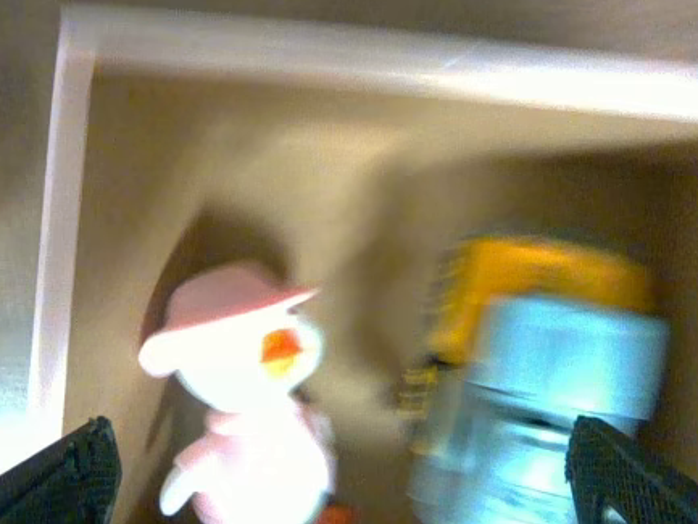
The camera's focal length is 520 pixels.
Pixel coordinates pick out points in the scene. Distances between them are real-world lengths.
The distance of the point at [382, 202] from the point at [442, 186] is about 2.5 centimetres.
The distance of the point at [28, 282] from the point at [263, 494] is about 15.1 centimetres.
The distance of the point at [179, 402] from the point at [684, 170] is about 22.4 centimetres.
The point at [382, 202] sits 21.9 centimetres from the camera.
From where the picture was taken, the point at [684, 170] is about 20.4 centimetres away.
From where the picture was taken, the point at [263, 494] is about 18.5 centimetres away.
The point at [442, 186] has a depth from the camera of 21.6 centimetres.
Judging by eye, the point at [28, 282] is 23.9 centimetres from the camera.
